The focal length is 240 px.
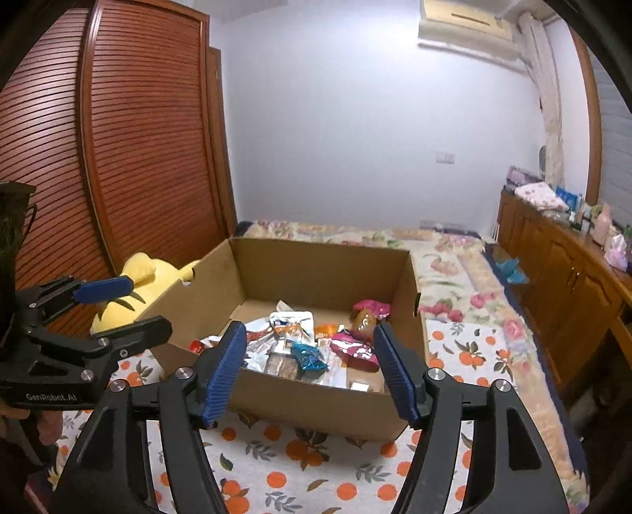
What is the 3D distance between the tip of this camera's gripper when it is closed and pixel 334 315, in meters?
0.285

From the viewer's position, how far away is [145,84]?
2.006 ft

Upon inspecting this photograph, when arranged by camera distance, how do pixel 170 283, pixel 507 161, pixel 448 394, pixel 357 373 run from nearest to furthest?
pixel 448 394 < pixel 357 373 < pixel 170 283 < pixel 507 161

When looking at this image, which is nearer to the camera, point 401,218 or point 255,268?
point 255,268

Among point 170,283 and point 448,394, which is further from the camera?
point 170,283

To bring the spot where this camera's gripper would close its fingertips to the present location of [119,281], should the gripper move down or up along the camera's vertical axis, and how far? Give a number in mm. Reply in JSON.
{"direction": "up", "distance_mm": 20}

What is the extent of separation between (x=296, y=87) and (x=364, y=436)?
2.216 m

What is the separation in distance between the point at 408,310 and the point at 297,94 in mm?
2060

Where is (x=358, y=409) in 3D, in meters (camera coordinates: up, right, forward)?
(-0.122, 0.040, 0.172)

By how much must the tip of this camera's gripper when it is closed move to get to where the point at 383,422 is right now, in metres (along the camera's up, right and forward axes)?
(-0.110, 0.067, 0.050)

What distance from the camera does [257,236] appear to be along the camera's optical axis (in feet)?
3.953

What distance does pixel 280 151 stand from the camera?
6.590 ft

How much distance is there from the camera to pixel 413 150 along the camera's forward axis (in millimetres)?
1705

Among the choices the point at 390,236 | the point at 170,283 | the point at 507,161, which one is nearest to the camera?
the point at 170,283

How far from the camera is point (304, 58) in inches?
59.47

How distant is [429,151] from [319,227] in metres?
1.172

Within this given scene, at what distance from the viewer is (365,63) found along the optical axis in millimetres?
1426

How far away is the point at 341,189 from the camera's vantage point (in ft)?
6.734

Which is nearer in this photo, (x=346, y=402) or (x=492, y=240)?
(x=346, y=402)

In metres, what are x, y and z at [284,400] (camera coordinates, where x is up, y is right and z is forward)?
(-0.124, -0.022, 0.191)

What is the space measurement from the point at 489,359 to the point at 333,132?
1964mm

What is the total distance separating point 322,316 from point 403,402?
334 millimetres

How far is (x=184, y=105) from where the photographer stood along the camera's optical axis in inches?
34.28

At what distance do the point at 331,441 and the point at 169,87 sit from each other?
1.291 metres

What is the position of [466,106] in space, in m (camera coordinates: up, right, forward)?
(1.257, 1.273, 1.360)

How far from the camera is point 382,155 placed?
1803 millimetres

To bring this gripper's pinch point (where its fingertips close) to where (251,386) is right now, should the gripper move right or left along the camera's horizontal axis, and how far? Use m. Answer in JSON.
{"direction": "left", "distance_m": 0.052}
